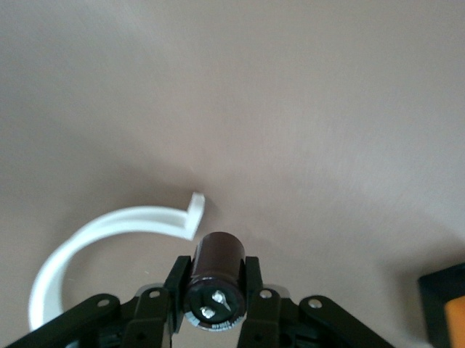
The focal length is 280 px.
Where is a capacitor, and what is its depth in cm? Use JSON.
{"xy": [215, 299], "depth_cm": 12.7}
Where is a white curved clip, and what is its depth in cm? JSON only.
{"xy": [163, 220], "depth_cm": 19.3}
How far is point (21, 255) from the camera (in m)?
0.21
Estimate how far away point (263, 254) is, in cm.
22.2
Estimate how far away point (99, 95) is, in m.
0.19
